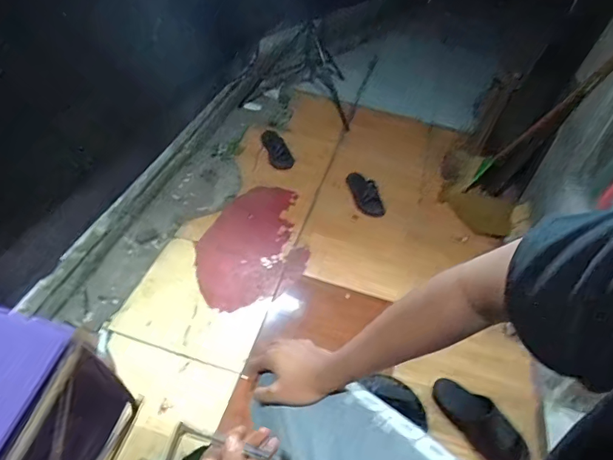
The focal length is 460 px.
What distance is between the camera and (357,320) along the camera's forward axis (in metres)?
1.356

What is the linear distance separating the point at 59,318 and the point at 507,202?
1.509 meters

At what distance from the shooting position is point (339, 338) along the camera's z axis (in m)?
1.315

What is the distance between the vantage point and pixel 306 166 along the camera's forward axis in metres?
1.784

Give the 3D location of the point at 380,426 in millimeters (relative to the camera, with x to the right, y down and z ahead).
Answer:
(96, 255, 594)

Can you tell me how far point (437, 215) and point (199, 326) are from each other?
94.6 cm

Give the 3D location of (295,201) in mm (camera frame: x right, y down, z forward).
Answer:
(-42, -106, 1728)

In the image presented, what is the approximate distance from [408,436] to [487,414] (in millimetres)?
691

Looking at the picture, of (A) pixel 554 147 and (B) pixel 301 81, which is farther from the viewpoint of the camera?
(B) pixel 301 81

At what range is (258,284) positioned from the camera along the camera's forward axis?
1457 mm

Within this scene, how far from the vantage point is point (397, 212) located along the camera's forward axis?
5.653ft

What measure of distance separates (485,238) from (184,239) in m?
1.071

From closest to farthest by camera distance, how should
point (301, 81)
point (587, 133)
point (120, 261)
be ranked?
point (587, 133), point (120, 261), point (301, 81)

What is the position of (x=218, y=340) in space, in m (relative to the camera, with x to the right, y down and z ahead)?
(-0.245, 0.308, 1.280)

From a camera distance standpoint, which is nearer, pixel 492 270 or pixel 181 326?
pixel 492 270

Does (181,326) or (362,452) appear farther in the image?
(181,326)

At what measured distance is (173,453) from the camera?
1.017 m

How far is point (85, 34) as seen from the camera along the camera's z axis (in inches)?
67.19

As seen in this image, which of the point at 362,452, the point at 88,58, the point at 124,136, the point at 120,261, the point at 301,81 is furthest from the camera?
the point at 301,81

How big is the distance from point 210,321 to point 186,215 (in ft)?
1.564

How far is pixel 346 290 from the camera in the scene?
1.436 metres

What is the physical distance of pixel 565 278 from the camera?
1.137 feet

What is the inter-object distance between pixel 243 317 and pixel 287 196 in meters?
0.577
